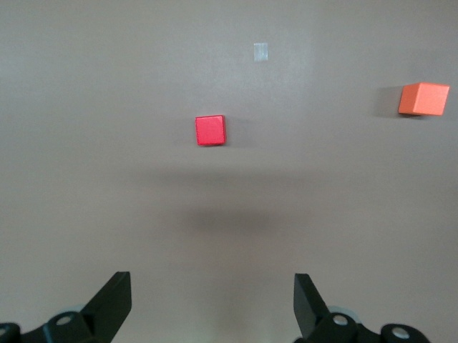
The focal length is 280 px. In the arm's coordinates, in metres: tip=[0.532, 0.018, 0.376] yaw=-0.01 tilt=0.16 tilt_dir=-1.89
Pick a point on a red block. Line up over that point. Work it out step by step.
Red block: pixel (210, 126)
Spot straight below the gripper: (235, 160)
Gap right in the image ~ -0.041 m
Gap up in the image ~ 0.068 m
Image right, in the arm's axes = (cos(yaw), sin(yaw)) = (cos(-0.01), sin(-0.01)) = (1.000, -0.010)
Image up, in the arm's axes = (-sin(yaw), cos(yaw)) = (0.010, 1.000)
Move = gap right * image right + gap up * image up = -0.041 * (1.000, -0.010) + 0.068 * (0.010, 1.000) = (-0.040, 0.068) m
Goal = tip + move = (0.532, 0.018) + (-0.040, 0.068) = (0.492, 0.086) m
Length of the move = sqrt((-0.040)**2 + 0.068**2) = 0.079 m
Lined up before moving (within 0.02 m)? 0.079 >= 0.02, so no
